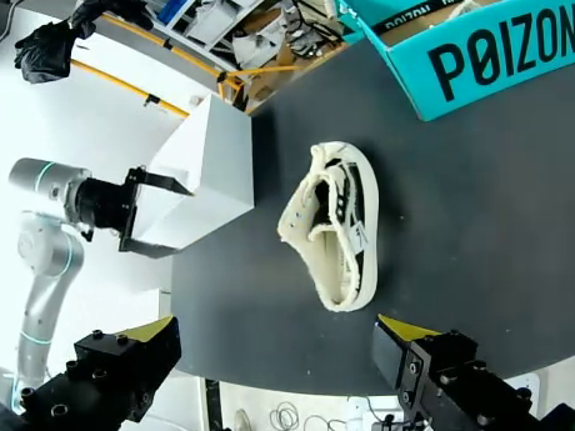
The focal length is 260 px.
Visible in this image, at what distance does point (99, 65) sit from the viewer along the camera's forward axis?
4.985 feet

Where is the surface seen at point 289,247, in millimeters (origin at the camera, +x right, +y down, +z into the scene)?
(3, 58, 472)

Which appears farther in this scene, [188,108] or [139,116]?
[188,108]

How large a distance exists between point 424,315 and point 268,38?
2415 millimetres

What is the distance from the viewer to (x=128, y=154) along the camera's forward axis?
5.171 feet

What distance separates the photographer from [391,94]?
16.16 inches

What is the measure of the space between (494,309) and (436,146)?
0.777ft

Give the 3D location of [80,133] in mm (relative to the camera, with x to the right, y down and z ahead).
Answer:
(-1380, -583, 1311)

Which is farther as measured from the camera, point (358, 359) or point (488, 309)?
point (358, 359)

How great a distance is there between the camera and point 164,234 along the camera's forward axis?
644mm

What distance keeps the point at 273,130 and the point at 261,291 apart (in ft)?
1.218

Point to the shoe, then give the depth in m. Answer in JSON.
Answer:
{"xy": [335, 220], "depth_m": 0.314}

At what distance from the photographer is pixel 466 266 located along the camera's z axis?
26.6 centimetres

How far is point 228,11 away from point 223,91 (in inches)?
29.28

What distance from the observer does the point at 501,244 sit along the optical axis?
24.1 cm

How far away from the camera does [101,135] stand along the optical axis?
4.720 ft

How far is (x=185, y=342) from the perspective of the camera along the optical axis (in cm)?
61.9

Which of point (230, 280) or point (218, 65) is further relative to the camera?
point (218, 65)
